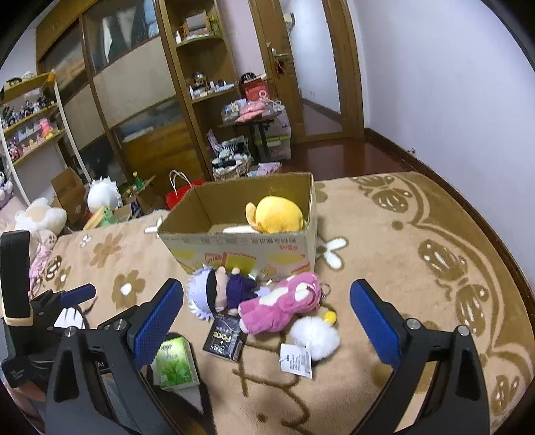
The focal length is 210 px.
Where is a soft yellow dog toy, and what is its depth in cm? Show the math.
Position in the image: (276, 213)
Edge pixels: (246, 216), (301, 212)
Size in pixels = sqrt((301 - 246)**2 + (216 - 212)**2) = 55 px
Physical size ~ 9.6 cm
Distance from the camera = focal length * physical size / size in pixels = 210 * 9.6 / 55 = 36.7 cm
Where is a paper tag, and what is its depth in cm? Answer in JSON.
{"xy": [296, 361], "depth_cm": 20.5}
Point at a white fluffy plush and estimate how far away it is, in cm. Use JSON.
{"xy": [314, 334], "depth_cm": 20.0}
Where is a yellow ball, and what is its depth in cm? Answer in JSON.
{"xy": [329, 318], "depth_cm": 21.7}
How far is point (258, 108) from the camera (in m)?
1.090
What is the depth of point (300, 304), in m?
0.223
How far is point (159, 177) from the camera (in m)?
1.518
